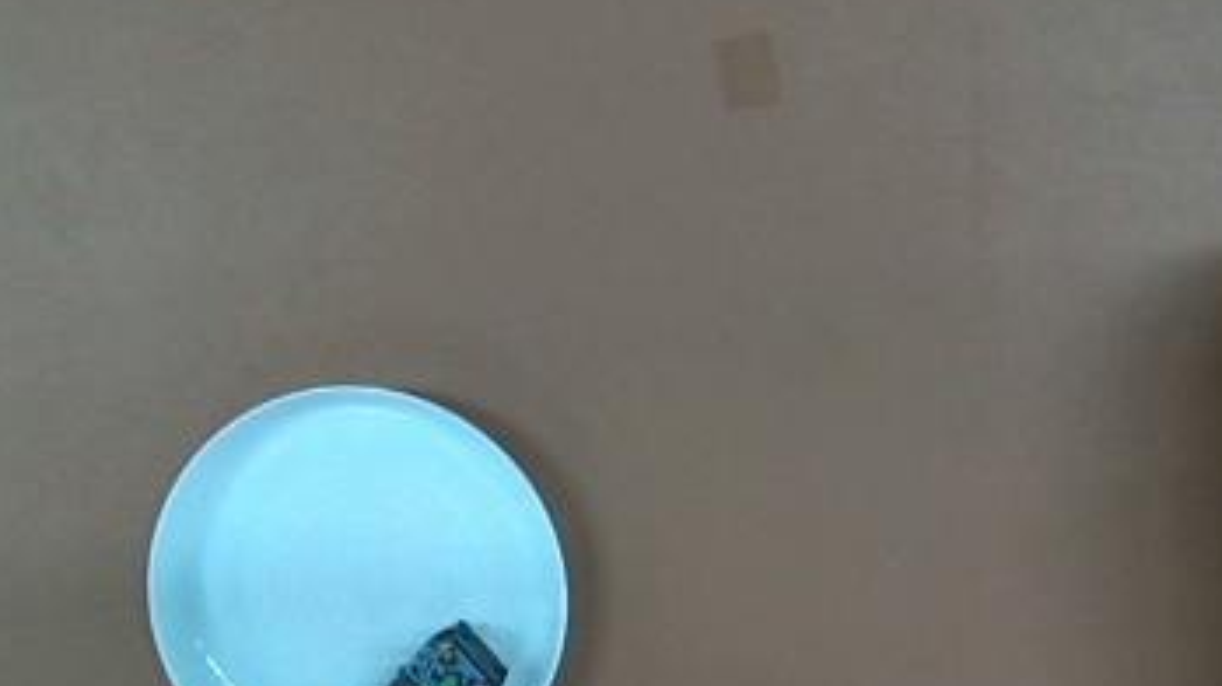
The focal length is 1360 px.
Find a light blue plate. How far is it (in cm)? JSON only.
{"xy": [348, 523], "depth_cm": 60.1}
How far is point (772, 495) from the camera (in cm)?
59.5
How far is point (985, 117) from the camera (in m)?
0.571
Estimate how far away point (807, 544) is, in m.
0.596
